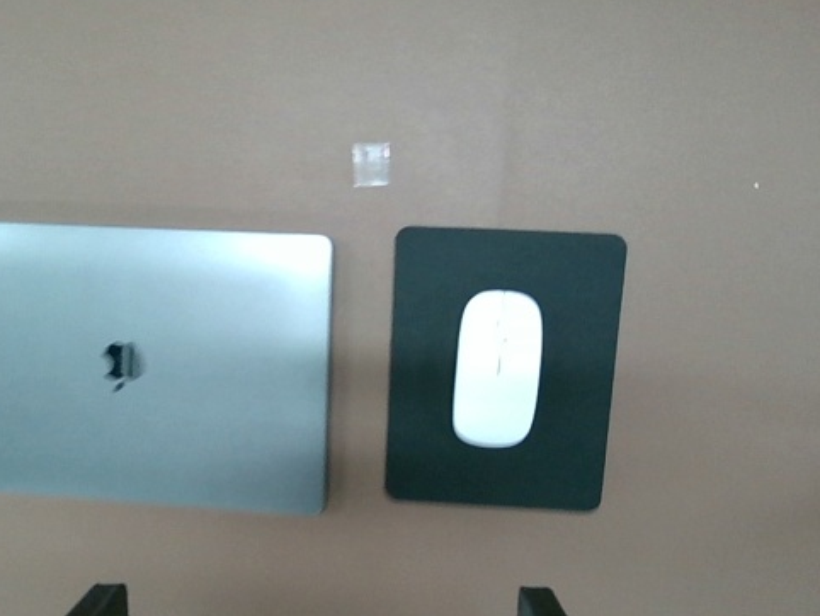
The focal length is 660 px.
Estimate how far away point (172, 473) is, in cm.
51.0
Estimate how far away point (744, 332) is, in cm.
46.7
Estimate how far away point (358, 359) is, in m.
0.492
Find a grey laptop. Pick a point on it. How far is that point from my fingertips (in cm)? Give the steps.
Where the fingertips would meet: at (324, 602), depth: about 16.4 cm
Grey laptop: at (125, 363), depth: about 49.6 cm
Ahead = object depth - fingertip depth = 49.6 - 16.4 = 33.2 cm
Right of the fingertips: about -17.1 cm
Down from the fingertips: about -5.4 cm
Straight-line distance = sqrt(ahead^2 + right^2 + down^2) = sqrt(33.2^2 + (-17.1)^2 + (-5.4)^2) = 37.7 cm
